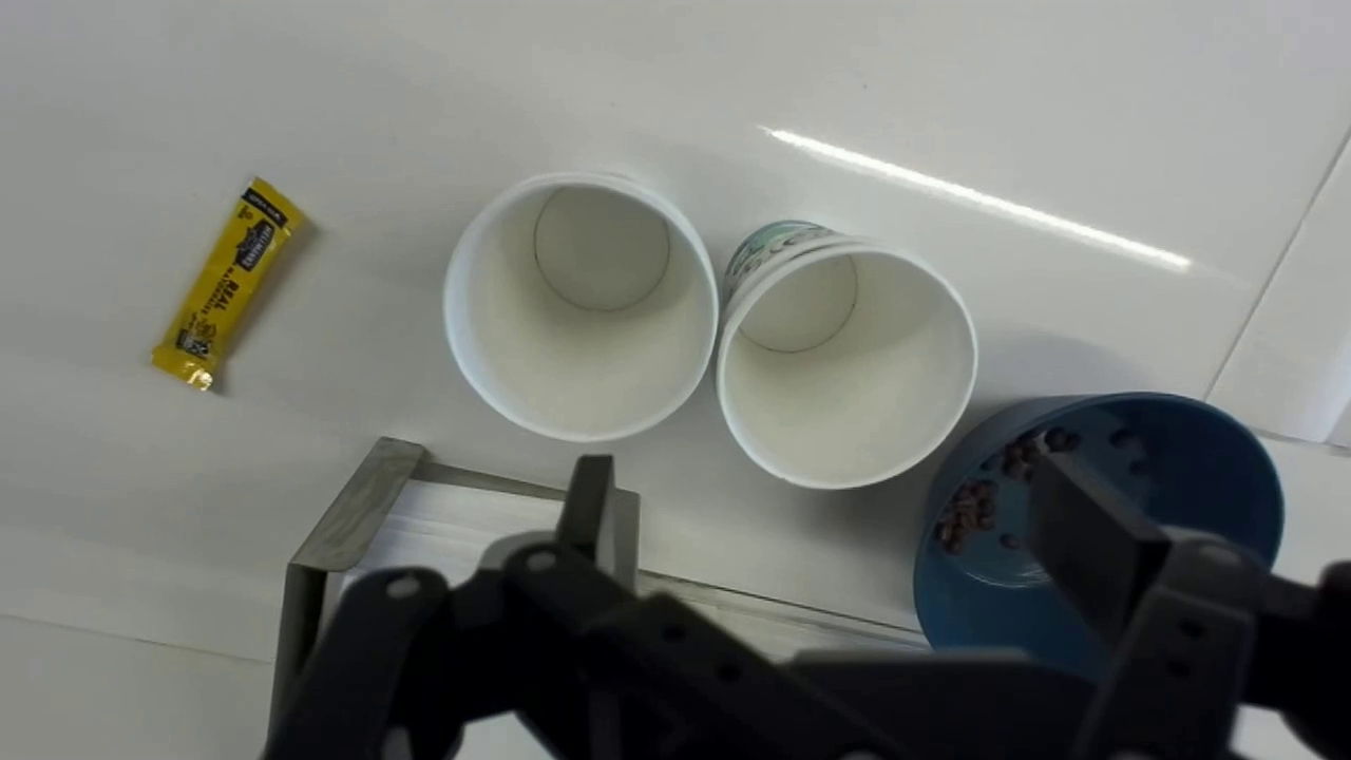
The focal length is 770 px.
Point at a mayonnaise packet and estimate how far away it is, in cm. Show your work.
Location: (265, 220)
Edges: (202, 269), (251, 297)
Apparent size = √((251 - 202)² + (297 - 269)²) = 56 px
Real size ≈ 2.5 cm
Depth = focal length · real size / apparent size = 770 · 2.5 / 56 = 34.4 cm
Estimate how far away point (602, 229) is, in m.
0.35
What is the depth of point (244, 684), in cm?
44.8
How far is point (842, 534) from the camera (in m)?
0.43
